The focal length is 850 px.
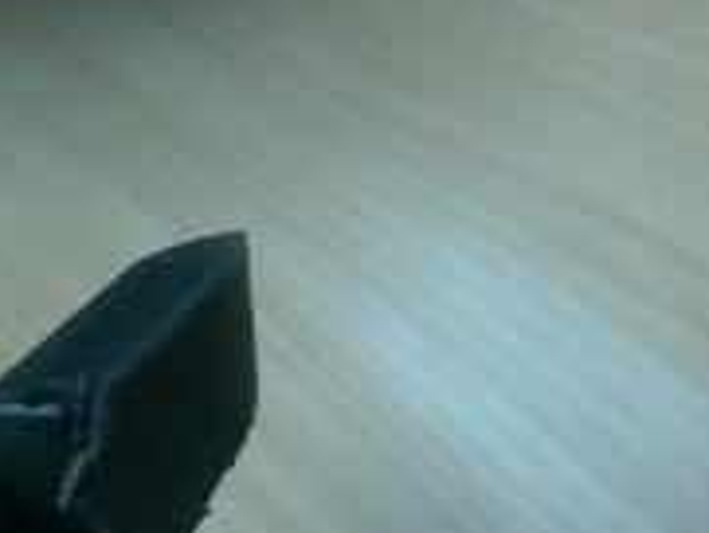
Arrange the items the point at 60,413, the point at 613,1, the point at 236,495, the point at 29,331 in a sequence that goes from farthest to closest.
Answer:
the point at 613,1
the point at 29,331
the point at 236,495
the point at 60,413

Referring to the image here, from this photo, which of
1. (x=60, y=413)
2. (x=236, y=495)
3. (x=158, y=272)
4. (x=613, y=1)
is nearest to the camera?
(x=60, y=413)

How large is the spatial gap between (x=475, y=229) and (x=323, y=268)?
0.037 meters

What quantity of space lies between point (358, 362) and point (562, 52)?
122 mm

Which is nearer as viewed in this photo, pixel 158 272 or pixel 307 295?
pixel 158 272

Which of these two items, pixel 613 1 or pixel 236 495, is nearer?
pixel 236 495

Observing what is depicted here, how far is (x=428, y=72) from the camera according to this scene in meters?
0.251

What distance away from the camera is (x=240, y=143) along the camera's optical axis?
0.241 meters

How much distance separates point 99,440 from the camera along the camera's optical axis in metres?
0.069

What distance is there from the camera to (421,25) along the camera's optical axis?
10.53 inches

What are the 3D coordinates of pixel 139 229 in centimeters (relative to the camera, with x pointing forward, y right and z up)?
(22.3, -5.2, 0.9)

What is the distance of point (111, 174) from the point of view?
24.0 cm

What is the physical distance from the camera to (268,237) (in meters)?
0.214

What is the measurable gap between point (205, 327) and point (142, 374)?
0.48 inches

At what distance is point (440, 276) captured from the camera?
7.72 inches

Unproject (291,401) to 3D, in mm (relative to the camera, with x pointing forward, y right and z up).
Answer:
(180, -12, -28)

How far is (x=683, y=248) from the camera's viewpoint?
0.623 feet

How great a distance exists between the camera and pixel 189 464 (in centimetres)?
8.3

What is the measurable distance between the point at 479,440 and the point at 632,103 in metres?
0.113

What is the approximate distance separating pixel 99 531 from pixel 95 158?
189 mm

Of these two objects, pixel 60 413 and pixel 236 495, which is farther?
pixel 236 495

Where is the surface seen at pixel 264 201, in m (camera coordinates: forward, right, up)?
(0.223, -0.022, 0.017)

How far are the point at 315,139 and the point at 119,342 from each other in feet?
0.548
